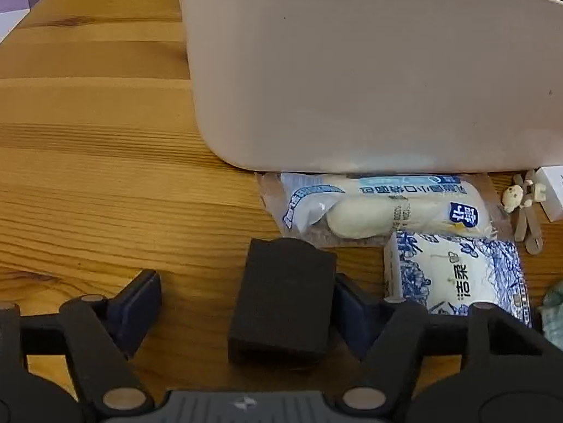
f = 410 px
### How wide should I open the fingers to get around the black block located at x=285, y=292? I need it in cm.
3 centimetres

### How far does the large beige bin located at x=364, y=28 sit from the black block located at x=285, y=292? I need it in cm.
9 centimetres

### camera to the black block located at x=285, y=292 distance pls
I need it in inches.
5 inches

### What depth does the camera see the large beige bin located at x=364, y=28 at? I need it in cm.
13 centimetres

